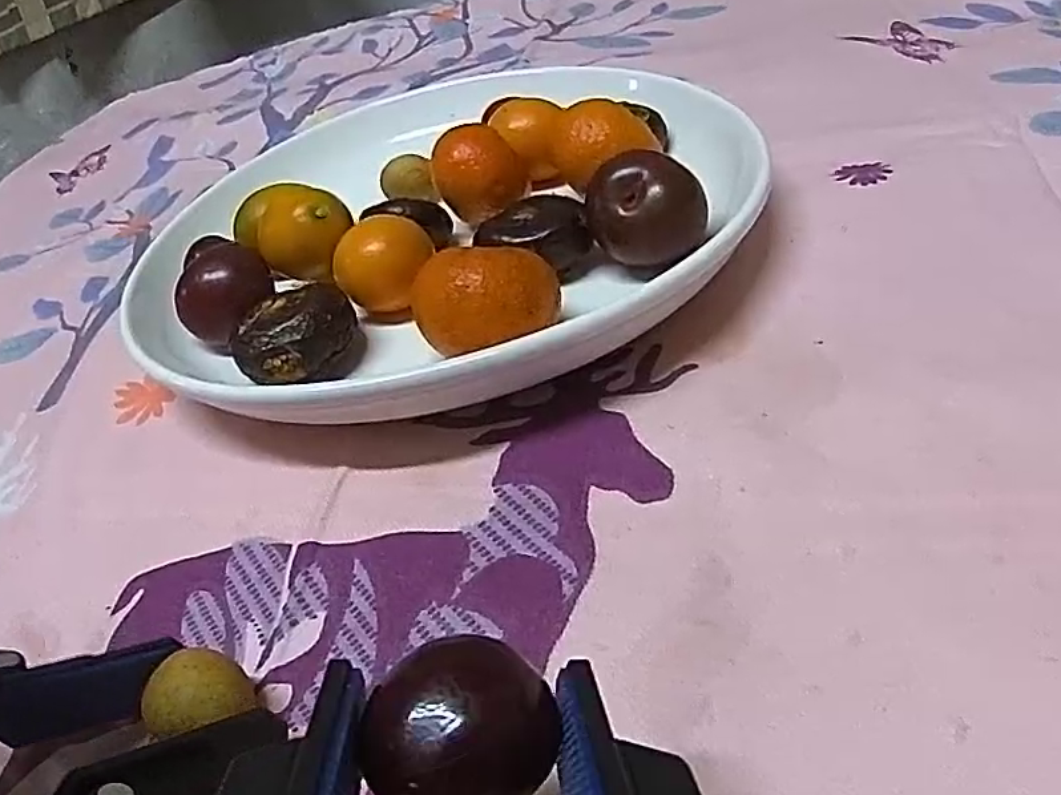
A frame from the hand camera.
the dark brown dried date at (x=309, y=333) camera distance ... 9.9 in
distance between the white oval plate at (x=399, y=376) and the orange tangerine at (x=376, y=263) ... 3.0 in
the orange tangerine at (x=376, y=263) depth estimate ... 10.6 in
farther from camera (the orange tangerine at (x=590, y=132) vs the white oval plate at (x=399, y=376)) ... the orange tangerine
